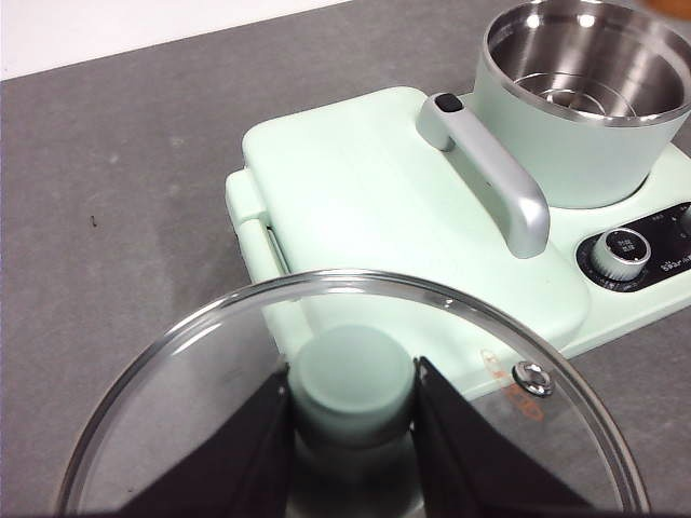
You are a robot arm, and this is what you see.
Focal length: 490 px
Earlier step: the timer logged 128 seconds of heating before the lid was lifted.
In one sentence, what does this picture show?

It shows a gripper at the knob of a clear glass lid, in front of a mint-green cooker with an open pot.

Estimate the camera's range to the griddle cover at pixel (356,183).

35.8 centimetres

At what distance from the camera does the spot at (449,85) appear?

57.6 centimetres

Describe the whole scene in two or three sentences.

A pale mint-green cooking appliance sits on a dark grey surface, with a closed flat cover that has a silver handle and an open metal-lined pot beside it. In the foreground, dark gripper fingers are at the green knob of a round glass lid. A control panel with a silver dial is on the appliance at the right.

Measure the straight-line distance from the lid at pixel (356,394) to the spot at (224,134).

48.1 centimetres

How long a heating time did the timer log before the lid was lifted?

The timer logged 128 seconds of heating.

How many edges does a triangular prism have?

Nine edges

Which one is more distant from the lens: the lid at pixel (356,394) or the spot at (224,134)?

The spot at (224,134)

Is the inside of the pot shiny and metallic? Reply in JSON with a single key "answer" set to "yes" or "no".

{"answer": "yes"}

